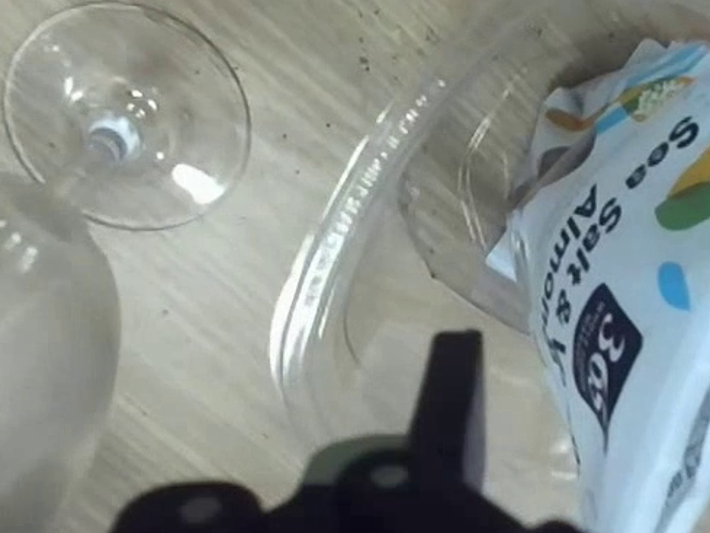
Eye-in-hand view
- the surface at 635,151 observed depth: 24.1 centimeters
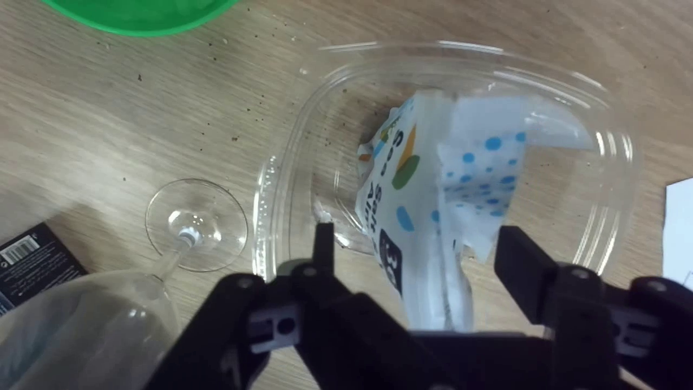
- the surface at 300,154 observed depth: 28.8 centimeters
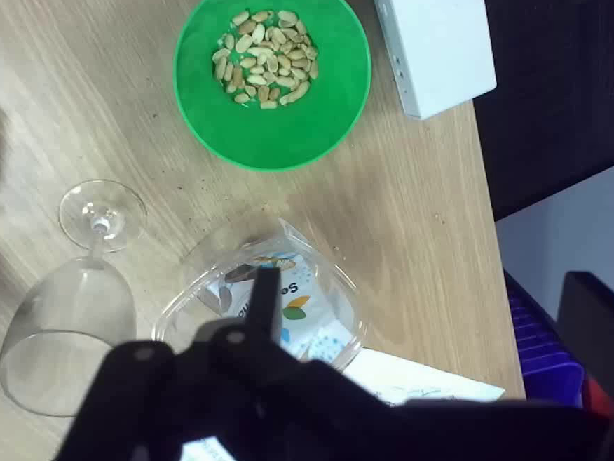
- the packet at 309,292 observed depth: 44.7 centimeters
